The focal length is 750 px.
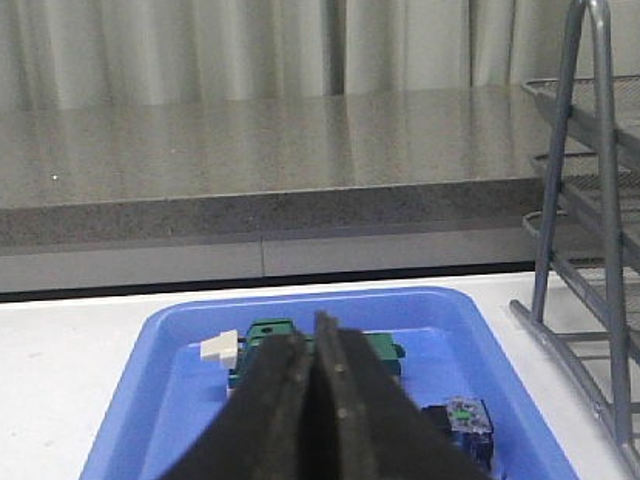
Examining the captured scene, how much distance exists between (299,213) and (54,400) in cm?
27.7

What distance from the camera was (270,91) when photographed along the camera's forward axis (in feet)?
4.191

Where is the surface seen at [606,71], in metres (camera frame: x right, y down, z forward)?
(0.159, -0.093, 0.420)

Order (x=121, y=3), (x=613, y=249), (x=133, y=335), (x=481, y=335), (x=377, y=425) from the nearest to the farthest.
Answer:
(x=377, y=425), (x=613, y=249), (x=481, y=335), (x=133, y=335), (x=121, y=3)

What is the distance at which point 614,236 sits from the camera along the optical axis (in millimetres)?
430

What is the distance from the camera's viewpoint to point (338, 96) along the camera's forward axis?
4.064 feet

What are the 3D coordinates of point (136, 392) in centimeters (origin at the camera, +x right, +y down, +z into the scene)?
(-12.3, 10.2, 51.2)

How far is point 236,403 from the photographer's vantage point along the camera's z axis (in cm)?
9.7

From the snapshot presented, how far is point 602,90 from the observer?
1.385 feet

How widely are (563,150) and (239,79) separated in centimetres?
78.3

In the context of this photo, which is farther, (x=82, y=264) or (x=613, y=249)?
(x=82, y=264)

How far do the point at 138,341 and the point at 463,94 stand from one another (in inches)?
31.11

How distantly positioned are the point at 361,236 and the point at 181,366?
0.229 metres

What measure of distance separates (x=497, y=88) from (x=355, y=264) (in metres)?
0.630

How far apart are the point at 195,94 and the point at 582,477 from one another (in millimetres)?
972

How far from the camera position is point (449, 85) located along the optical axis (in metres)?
1.256

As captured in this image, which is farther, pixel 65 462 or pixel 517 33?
pixel 517 33

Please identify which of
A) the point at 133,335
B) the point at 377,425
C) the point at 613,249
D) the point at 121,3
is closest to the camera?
the point at 377,425

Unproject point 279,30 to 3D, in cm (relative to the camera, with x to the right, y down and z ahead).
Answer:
(-6.7, -35.1, 125.2)

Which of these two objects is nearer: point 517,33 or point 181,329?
point 181,329

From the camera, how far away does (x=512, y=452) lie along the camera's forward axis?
1.466ft

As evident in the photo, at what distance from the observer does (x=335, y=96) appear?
1.240 meters

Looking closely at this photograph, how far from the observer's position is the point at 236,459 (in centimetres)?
8.3
